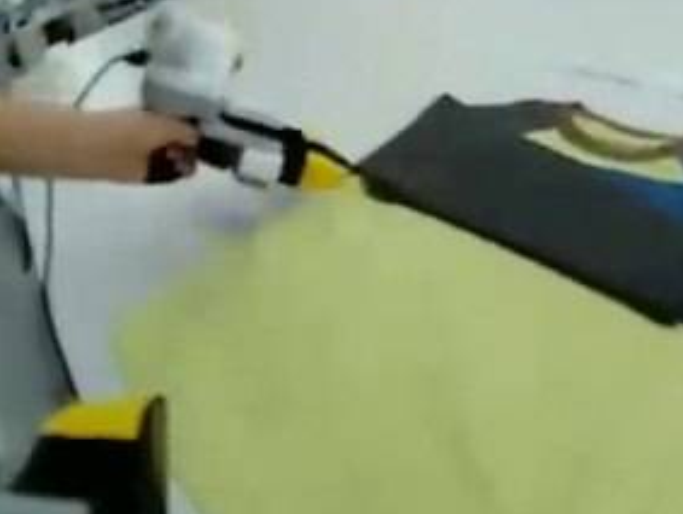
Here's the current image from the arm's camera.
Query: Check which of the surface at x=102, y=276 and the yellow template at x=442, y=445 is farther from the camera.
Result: The surface at x=102, y=276
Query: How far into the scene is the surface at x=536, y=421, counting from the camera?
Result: 225 mm
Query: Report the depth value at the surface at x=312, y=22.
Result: 863 mm
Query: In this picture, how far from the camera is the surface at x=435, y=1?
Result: 808 mm
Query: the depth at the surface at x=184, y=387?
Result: 307 mm
